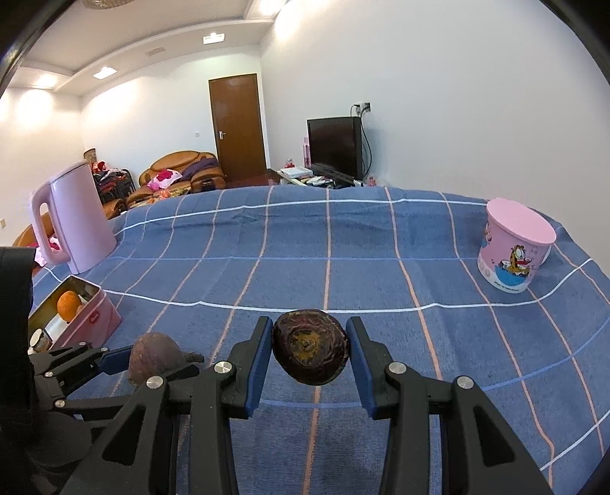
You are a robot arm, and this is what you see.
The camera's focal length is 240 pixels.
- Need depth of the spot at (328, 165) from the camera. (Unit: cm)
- 178.6 centimetres
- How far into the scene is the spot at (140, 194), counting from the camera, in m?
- 2.594 metres
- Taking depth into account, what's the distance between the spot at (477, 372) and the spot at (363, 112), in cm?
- 168.9 centimetres
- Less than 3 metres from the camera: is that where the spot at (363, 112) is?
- Yes
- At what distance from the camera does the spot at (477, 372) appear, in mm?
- 135 millimetres
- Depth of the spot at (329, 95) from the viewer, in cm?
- 166.1 centimetres
